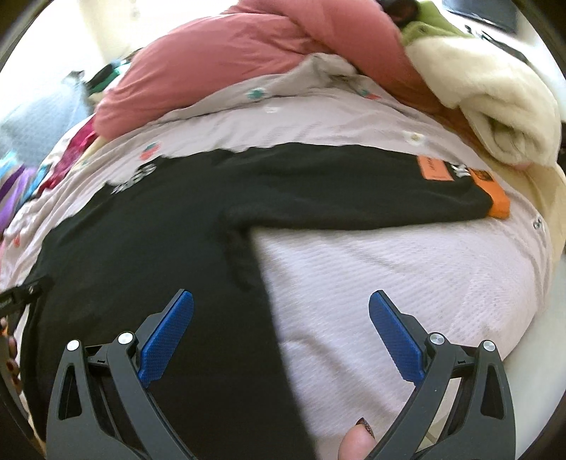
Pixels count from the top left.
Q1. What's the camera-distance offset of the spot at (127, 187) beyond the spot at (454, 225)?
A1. Estimated 0.132 metres.

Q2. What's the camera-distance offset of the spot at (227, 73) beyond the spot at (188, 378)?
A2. Estimated 0.271 metres.

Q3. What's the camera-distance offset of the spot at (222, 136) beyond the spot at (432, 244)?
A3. Estimated 0.189 metres.

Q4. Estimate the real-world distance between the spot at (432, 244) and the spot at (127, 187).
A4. ~0.424 metres

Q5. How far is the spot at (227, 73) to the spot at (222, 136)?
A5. Roughly 0.198 metres.

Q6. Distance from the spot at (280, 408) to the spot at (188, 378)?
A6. Just about 0.065 metres.

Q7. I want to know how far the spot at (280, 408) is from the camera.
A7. Roughly 0.098 metres from the viewpoint.

